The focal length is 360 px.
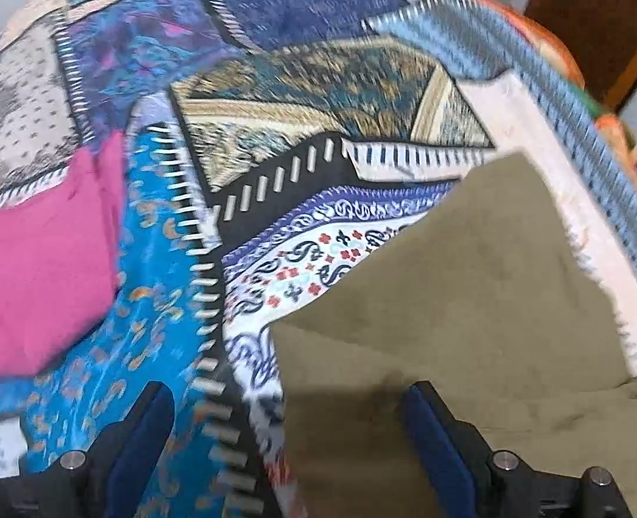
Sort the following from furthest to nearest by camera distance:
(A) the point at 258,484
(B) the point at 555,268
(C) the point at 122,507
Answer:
(B) the point at 555,268 > (A) the point at 258,484 > (C) the point at 122,507

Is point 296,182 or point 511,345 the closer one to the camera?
point 511,345

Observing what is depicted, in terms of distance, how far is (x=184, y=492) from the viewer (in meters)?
0.113

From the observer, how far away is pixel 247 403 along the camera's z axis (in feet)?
0.424

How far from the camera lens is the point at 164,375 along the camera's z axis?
14.6cm

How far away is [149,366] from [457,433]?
0.137 metres

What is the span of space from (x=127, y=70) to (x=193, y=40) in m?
0.080

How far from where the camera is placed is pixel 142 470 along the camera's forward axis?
0.072 metres

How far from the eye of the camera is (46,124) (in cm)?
29.1

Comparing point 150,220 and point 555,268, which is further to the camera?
point 150,220

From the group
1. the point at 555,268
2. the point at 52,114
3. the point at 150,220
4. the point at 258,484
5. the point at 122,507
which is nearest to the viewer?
the point at 122,507

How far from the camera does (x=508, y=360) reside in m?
0.128

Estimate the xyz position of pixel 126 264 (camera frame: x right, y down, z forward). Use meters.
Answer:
(-0.108, 0.002, 0.184)

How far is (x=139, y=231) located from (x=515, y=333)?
0.201 metres

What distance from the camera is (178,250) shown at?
0.185m

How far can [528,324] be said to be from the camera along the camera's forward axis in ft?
0.451

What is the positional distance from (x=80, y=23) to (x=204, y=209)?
0.374 metres

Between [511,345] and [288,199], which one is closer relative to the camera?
[511,345]

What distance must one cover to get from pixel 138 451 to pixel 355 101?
22.1 centimetres

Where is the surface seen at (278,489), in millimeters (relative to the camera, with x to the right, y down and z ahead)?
(-14, 85, 114)

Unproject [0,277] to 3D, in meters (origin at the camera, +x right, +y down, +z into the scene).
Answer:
(-0.255, 0.008, 0.208)

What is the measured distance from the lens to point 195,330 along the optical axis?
6.20 inches
